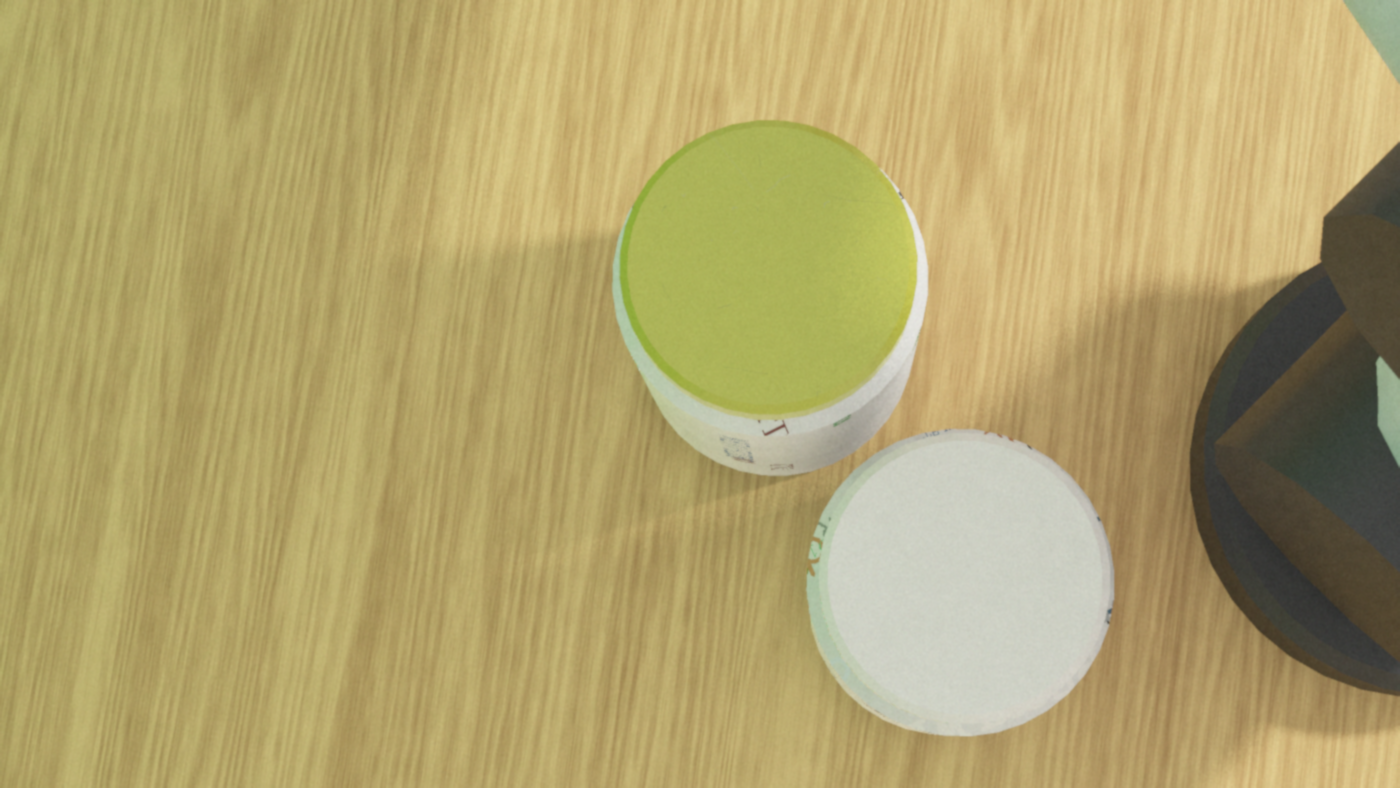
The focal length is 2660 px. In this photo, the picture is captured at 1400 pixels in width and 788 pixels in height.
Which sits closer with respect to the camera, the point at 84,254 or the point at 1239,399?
the point at 1239,399

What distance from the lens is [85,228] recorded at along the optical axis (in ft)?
2.400

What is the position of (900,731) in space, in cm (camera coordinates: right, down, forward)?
(5.3, 9.0, 70.5)

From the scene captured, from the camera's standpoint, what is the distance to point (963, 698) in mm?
596

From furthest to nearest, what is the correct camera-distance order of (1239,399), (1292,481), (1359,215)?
1. (1239,399)
2. (1292,481)
3. (1359,215)

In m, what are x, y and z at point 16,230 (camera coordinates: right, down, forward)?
(-0.188, -0.045, 0.732)

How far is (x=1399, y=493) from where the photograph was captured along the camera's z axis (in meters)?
0.564

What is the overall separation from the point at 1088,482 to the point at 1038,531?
0.115 m

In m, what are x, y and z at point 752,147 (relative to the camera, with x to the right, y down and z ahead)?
(0.012, -0.056, 0.599)

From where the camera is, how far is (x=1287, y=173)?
28.28 inches

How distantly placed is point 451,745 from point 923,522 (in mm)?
172

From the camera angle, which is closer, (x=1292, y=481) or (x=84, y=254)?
(x=1292, y=481)

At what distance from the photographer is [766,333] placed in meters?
0.594

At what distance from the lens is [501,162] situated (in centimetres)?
72.9

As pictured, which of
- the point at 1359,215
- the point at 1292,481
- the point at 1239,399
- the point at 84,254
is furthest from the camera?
the point at 84,254

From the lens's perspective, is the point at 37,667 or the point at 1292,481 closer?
the point at 1292,481

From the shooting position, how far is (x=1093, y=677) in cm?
70.4

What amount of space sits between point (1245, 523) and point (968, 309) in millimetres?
97

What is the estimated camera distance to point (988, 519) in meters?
0.600

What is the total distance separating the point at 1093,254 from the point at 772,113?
9.5 cm

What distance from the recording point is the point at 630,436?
71.8 centimetres

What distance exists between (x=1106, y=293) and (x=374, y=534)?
20.8cm

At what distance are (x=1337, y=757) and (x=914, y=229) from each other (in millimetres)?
197
